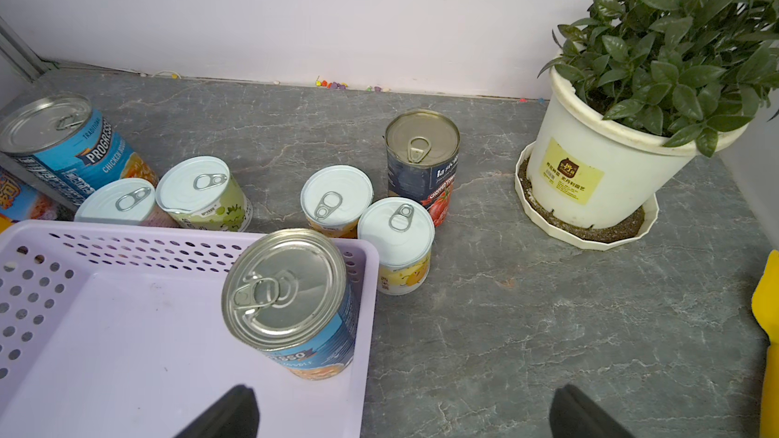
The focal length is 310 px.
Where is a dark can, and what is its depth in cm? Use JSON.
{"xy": [421, 133], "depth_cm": 31.2}
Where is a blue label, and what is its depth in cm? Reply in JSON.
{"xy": [316, 358], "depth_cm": 23.0}
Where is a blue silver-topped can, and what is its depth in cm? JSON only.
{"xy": [58, 137], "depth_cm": 30.5}
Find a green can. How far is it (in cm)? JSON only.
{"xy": [201, 197], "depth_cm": 32.8}
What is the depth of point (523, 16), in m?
0.420
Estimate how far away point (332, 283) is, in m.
0.220
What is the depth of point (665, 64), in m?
0.217
